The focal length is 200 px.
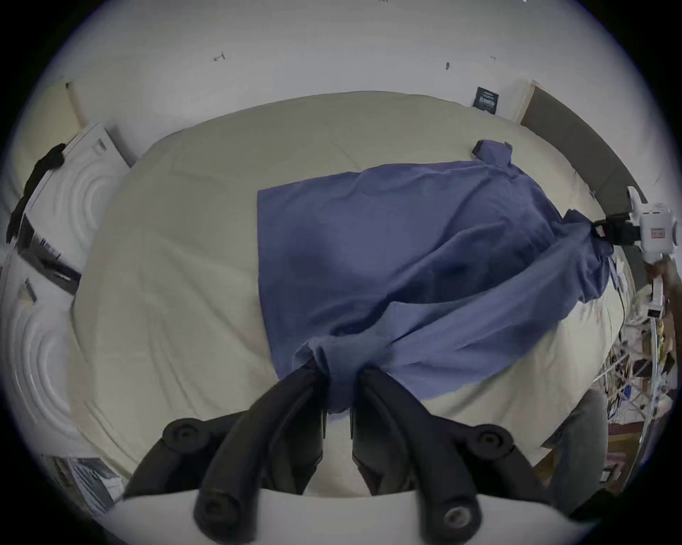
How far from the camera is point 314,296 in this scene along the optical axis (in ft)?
0.728

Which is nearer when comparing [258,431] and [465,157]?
[258,431]

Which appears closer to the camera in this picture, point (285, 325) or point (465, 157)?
point (285, 325)

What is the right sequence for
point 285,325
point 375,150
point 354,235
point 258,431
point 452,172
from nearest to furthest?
point 258,431 → point 285,325 → point 354,235 → point 452,172 → point 375,150

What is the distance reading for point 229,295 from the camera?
22.4 centimetres

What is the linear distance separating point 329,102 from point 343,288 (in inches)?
26.36

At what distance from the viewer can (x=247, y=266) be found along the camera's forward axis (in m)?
0.240

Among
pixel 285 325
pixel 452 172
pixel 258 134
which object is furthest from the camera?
pixel 258 134

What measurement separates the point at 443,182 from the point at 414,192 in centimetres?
6.9

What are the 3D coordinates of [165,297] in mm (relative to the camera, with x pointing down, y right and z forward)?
(35, -259, 220)

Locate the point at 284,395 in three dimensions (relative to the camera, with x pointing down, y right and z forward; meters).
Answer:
(0.050, -0.023, 0.070)

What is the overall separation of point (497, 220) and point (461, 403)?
28.5cm

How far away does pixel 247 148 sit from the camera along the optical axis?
0.376 m

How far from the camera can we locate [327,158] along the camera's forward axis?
34.1cm

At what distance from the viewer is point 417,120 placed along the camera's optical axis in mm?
449

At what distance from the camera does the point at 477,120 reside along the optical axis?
1.714ft

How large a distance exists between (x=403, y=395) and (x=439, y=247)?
215 millimetres

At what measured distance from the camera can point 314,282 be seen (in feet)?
0.752

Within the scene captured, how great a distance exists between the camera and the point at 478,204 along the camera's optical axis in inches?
11.01

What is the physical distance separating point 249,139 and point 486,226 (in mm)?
547

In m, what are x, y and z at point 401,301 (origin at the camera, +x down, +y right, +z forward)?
(0.031, 0.066, 0.213)

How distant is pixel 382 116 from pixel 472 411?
0.668 metres

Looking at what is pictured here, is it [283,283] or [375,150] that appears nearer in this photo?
[283,283]
